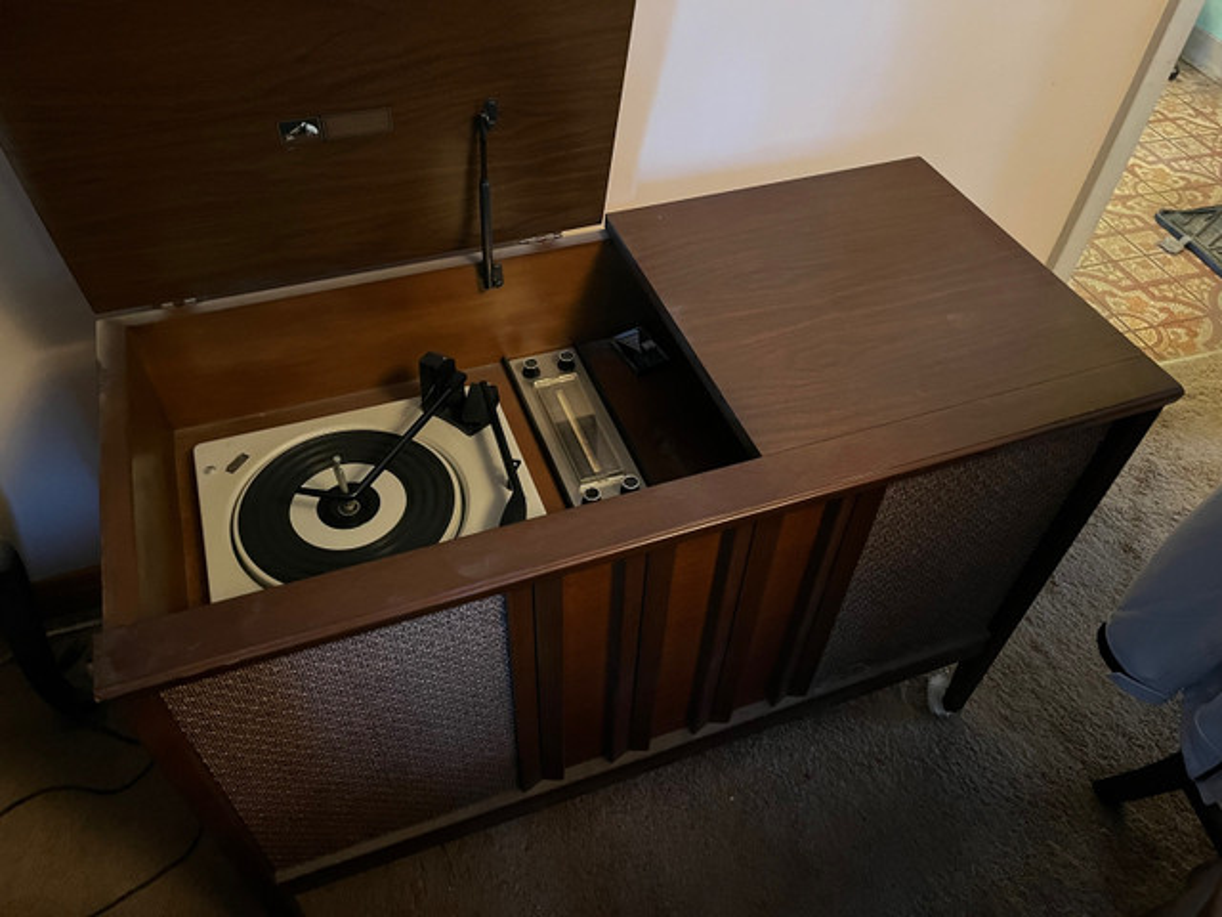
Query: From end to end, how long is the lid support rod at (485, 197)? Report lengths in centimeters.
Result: About 21.5 centimeters.
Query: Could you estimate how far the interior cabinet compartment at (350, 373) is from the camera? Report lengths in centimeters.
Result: About 163.3 centimeters.
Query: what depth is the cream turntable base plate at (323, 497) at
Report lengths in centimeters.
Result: About 146.1 centimeters.
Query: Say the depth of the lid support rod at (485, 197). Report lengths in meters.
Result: About 1.485 meters.
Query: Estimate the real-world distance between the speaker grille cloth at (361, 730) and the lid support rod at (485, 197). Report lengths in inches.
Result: About 22.7 inches.
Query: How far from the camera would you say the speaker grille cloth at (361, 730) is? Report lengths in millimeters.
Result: About 1387 millimeters.
